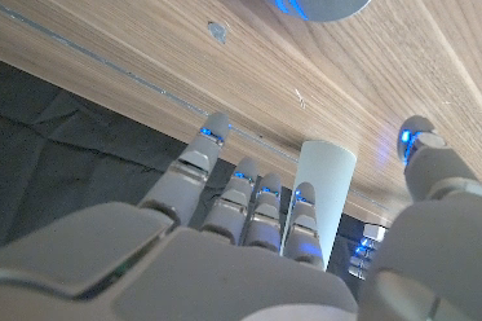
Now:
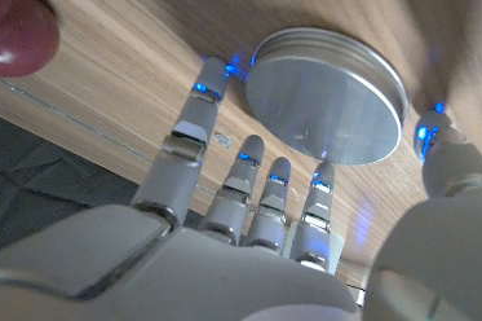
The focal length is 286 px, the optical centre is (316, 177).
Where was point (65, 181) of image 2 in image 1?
[85, 132]
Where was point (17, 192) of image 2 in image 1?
[44, 143]
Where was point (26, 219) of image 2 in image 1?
[56, 168]
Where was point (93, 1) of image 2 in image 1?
out of view
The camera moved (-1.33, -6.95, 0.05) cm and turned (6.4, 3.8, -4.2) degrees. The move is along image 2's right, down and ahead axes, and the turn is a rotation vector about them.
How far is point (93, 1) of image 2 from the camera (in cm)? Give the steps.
Same point in image 1: out of view, so can't triangulate
Depth ≈ 12.7 cm
